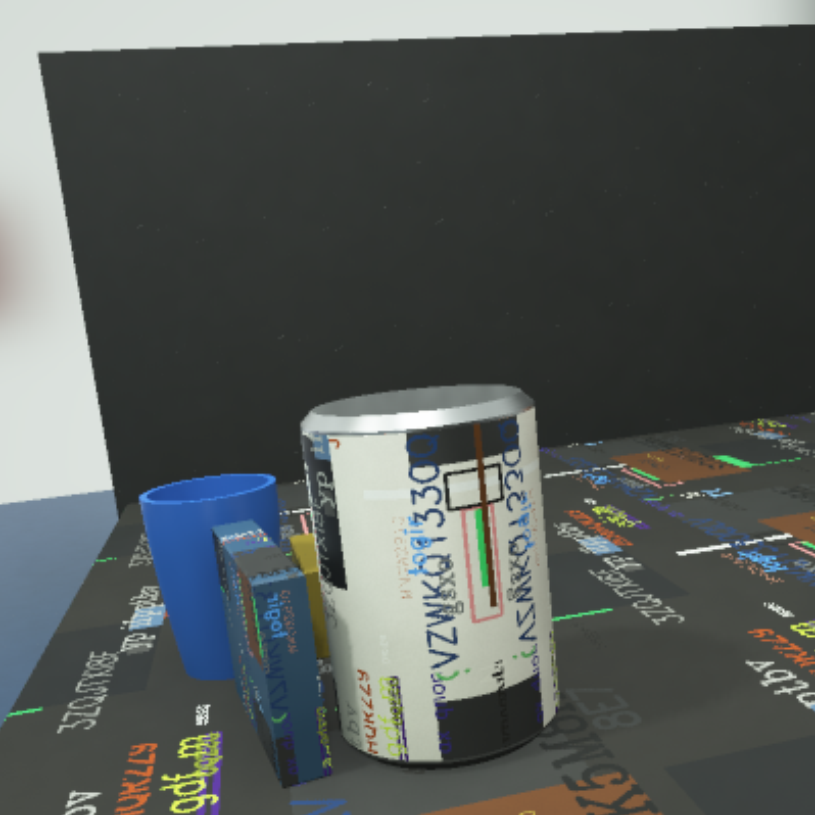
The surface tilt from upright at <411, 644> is 0 degrees.
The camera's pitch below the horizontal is 7 degrees.
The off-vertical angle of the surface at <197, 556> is 4 degrees.
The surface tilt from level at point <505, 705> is 90 degrees.
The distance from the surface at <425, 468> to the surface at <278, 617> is 0.06 m.
